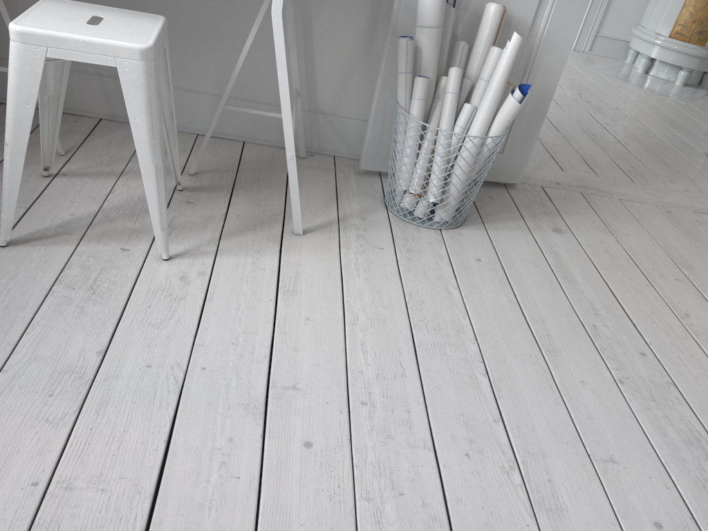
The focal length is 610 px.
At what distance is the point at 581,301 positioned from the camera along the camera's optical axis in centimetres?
184

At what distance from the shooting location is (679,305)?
6.34 feet

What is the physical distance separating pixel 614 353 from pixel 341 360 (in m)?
0.76

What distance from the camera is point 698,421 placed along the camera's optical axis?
1.48 metres

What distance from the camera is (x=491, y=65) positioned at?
6.39 ft

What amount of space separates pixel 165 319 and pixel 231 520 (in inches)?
21.3

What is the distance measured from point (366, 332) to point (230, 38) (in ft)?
4.02

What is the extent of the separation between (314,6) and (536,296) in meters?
1.21

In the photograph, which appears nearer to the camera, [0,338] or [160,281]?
[0,338]

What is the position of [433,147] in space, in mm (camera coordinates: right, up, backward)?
(240, 351, -1859)

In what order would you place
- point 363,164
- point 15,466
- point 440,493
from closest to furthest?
point 15,466 → point 440,493 → point 363,164

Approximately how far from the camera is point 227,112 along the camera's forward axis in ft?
7.48

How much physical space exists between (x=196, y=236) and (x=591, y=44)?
15.1 feet

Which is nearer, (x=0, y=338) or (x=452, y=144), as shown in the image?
(x=0, y=338)

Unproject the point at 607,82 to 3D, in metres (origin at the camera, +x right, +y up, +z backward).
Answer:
(1.83, 1.30, -4.42)

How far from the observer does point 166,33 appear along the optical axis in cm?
157

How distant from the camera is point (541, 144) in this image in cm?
299

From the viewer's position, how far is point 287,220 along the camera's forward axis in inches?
74.9

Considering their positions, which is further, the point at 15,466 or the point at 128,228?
the point at 128,228

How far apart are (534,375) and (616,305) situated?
52 cm

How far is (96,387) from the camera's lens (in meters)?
1.21

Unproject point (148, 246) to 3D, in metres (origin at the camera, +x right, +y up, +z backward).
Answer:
(-0.55, 0.05, -1.64)

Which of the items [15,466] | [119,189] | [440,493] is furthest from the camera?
[119,189]
